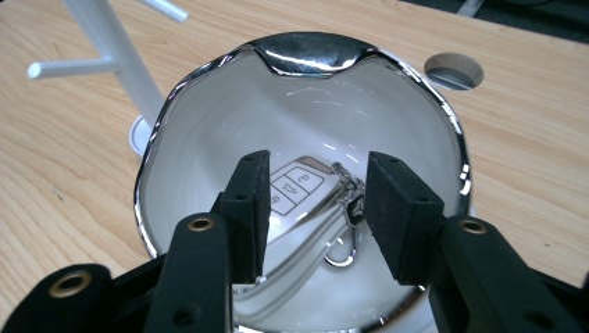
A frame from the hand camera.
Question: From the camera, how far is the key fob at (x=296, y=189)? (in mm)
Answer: 173 mm

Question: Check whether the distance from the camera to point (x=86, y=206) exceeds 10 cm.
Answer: yep

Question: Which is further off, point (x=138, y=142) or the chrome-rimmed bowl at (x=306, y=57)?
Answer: point (x=138, y=142)

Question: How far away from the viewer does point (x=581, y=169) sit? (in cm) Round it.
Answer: 21 cm

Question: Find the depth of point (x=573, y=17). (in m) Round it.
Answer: 1.32 m

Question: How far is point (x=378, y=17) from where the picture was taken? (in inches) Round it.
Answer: 12 in

